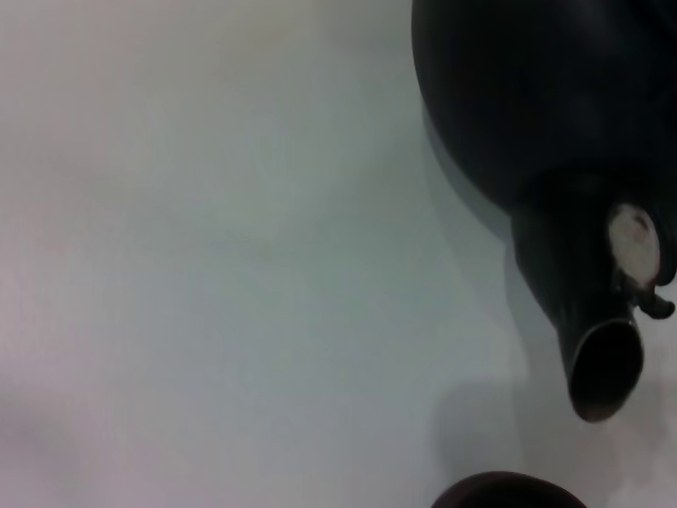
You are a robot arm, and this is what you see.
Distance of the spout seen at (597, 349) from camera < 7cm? No
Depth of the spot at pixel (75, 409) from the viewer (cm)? Around 17.9cm
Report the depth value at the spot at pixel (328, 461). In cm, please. Around 18.7cm
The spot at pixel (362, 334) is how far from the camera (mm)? Around 193mm
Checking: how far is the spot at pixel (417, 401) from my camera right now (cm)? Around 19.3cm
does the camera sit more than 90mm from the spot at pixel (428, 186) Yes
